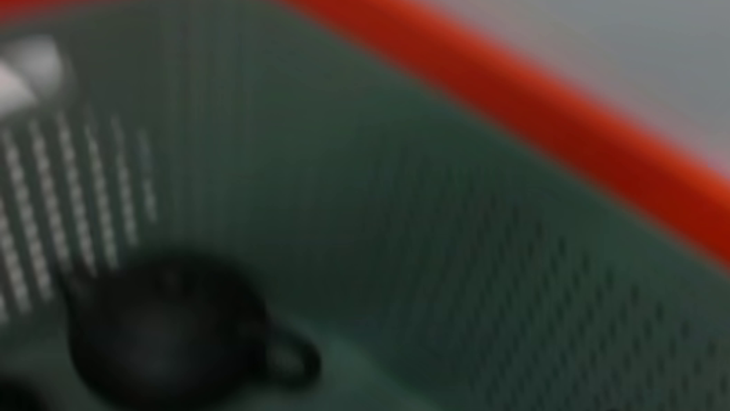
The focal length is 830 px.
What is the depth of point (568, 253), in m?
0.304
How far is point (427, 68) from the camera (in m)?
0.298
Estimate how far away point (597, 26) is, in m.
0.277
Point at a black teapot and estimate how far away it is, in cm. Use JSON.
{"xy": [170, 331], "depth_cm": 34.5}
